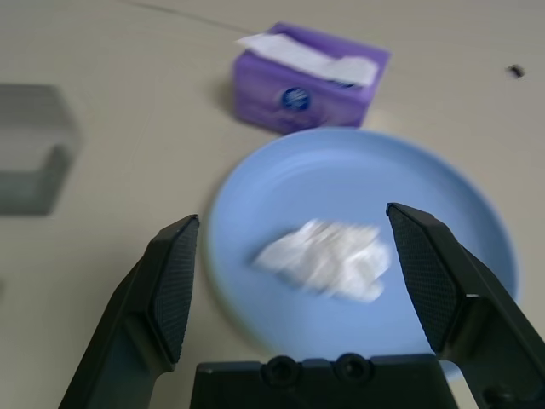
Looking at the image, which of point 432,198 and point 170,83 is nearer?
point 432,198

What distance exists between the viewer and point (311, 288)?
220 millimetres

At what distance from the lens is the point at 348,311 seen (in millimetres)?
212

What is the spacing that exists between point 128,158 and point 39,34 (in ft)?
0.698

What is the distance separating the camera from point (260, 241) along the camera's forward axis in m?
0.237

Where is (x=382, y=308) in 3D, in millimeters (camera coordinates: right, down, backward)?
(74, 68, -215)

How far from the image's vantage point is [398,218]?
11.4cm

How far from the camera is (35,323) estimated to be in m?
0.191

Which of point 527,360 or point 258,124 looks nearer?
point 527,360

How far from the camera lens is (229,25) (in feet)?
1.420

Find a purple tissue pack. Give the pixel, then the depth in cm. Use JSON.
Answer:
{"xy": [310, 80], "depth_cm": 27.3}

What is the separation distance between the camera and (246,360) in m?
0.200

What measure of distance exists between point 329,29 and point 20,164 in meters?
0.406

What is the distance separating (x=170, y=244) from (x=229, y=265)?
0.373 feet

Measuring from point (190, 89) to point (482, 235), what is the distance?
0.956 feet

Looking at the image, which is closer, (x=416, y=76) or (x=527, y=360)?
(x=527, y=360)

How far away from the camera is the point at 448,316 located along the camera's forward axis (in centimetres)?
8.0

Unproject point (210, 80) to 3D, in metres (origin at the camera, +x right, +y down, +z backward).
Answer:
(-0.061, -0.131, -0.356)

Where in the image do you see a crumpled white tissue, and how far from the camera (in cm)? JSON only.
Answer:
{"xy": [332, 257], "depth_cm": 21.2}
